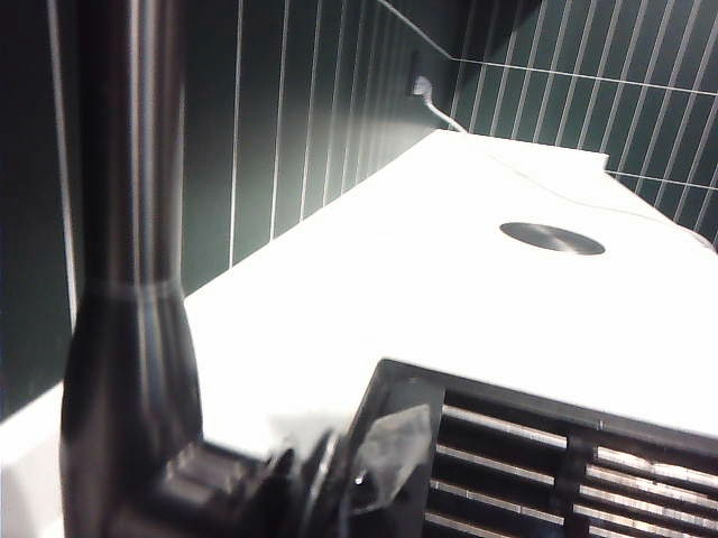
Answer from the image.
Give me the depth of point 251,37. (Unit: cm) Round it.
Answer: 34cm
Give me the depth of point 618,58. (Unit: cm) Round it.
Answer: 173cm
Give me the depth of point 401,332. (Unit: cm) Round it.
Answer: 45cm
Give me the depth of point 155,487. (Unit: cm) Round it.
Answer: 15cm
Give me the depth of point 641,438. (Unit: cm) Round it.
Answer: 35cm
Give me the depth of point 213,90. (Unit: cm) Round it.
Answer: 31cm
